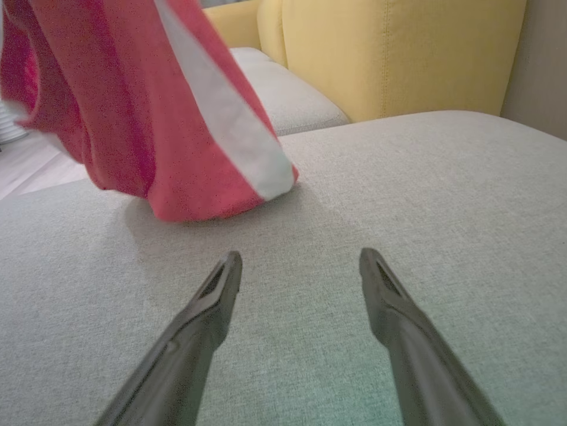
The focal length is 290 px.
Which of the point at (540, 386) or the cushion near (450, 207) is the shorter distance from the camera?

the point at (540, 386)

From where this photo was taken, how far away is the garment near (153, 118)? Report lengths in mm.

228 mm

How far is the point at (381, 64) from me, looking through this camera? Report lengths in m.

0.570 m

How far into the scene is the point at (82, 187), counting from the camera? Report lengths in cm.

39.6 cm

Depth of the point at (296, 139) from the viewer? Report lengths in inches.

16.6 in

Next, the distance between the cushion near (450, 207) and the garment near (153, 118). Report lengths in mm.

246 mm

